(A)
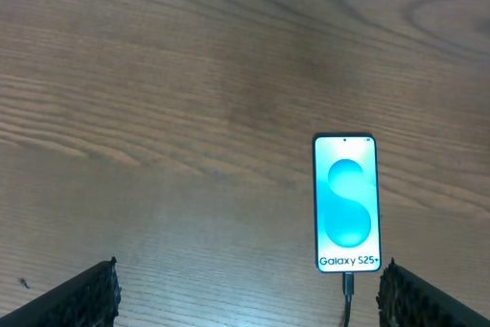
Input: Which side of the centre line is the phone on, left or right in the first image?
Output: right
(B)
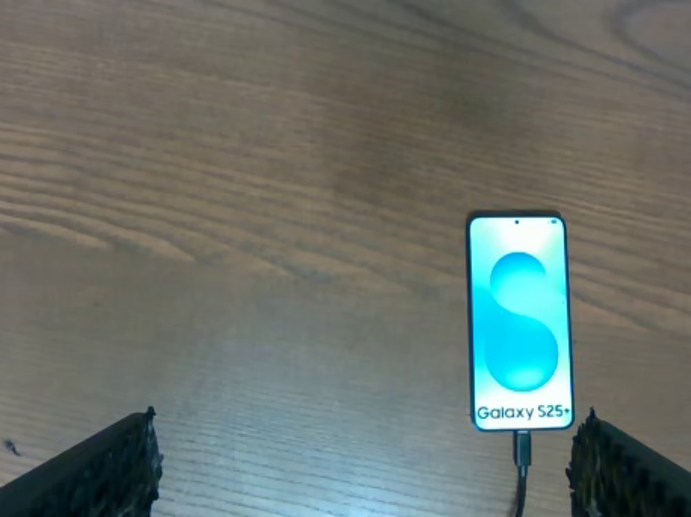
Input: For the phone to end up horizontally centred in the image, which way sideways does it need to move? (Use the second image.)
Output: left
